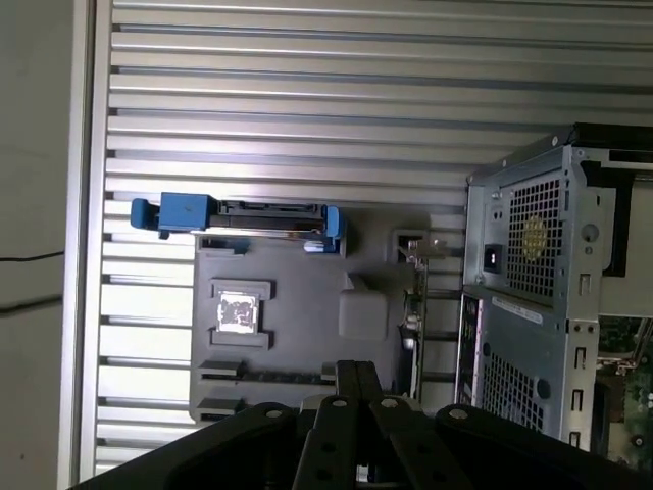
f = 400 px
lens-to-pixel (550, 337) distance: 22 cm
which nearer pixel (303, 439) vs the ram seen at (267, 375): Pixel (303, 439)
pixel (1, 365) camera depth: 121 cm
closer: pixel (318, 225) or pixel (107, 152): Pixel (318, 225)
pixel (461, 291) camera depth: 38 cm
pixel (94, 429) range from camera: 39 cm
